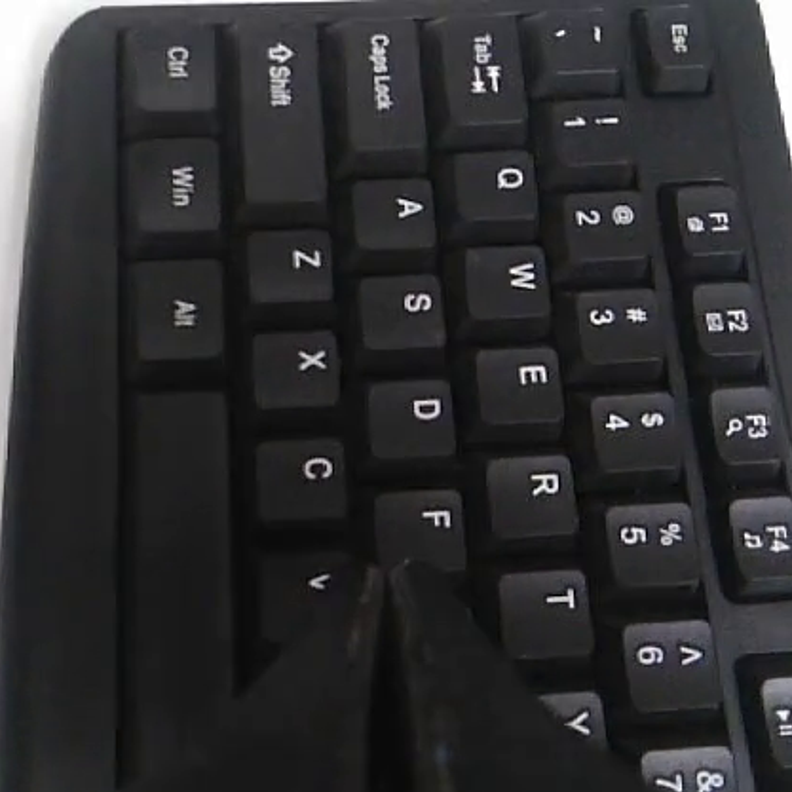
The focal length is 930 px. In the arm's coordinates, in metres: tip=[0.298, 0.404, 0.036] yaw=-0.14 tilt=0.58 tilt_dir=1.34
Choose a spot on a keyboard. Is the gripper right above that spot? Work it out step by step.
Keyboard: pixel (413, 306)
Spot straight below the gripper: (369, 673)
Gap right in the picture ~ 0.006 m
Gap up in the picture ~ 0.062 m
Picture right, in the arm's axes = (cos(yaw), sin(yaw)) = (cos(-0.14), sin(-0.14)) = (0.990, -0.140)
Picture up, in the arm's axes = (-sin(yaw), cos(yaw)) = (0.140, 0.990)
Move = gap right * picture right + gap up * picture up = 0.006 * (0.990, -0.140) + 0.062 * (0.140, 0.990) = (0.015, 0.061) m
Goal = tip + move = (0.298, 0.404) + (0.015, 0.061) = (0.313, 0.465) m
Length of the move = sqrt(0.015**2 + 0.061**2) = 0.063 m
Lined up (within 0.02 m)? 0.063 >= 0.02, so no
